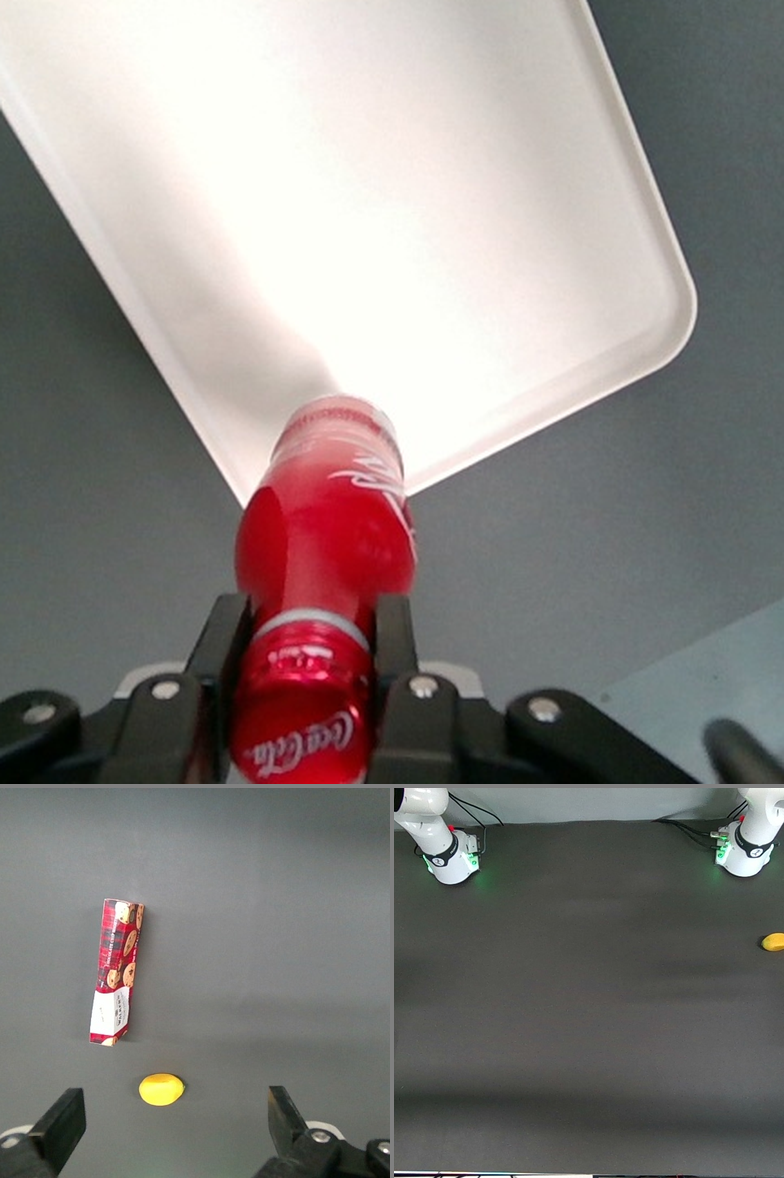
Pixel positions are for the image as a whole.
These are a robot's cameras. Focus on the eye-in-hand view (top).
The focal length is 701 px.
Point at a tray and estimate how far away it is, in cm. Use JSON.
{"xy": [303, 176], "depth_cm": 34.3}
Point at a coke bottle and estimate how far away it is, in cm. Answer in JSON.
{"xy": [321, 538], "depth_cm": 16.0}
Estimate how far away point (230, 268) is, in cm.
35.0
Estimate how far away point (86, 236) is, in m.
0.340
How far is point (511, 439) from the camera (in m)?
0.389
